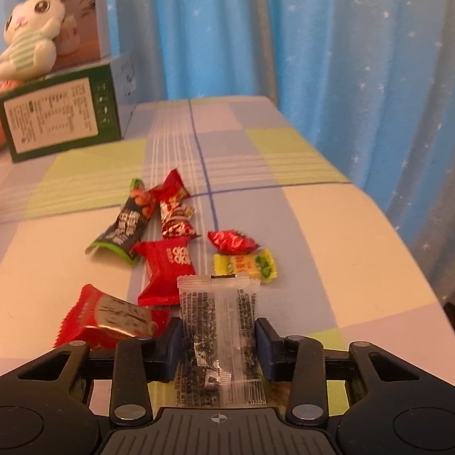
Before I do anything, I need to know how wide the red foil candy located at [229, 241] is. In mm, please.
=> 20
What's the depth of the red packet located at [101, 320] in this frame? In mm, please.
=> 158
How long do you think the red foil candy located at [229, 241] is? In mm, please.
=> 35
Work out how far the red packet located at [101, 320] is from the red foil candy located at [229, 241]. In mm, please.
=> 118
